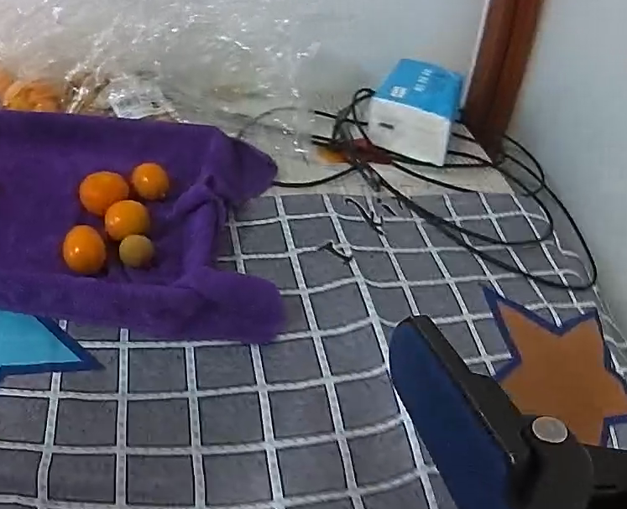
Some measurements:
So how far away from us is the spot at 528,2 in this picture in centimeters? A rough figure will do. Leave out the unit. -> 57
How far from the camera would you say the spot at 517,136 is in centimeters? A rough figure will do. Leave out the unit. -> 66
Work out how far the spot at 410,476 is from the camera's viewpoint. Answer in centimeters. A rough figure will do. Leave out the unit. -> 28
In this picture, how far from the camera is the spot at 109,100 in centimeters? A rough figure will do. Leave out the unit. -> 46
Please determine how far apart the spot at 279,435 and the spot at 528,2 are. Answer in centimeters. A rough figure will do. Leave out the unit. -> 58
What's farther from the viewpoint: the spot at 477,158 or the spot at 469,250? -> spot at 477,158
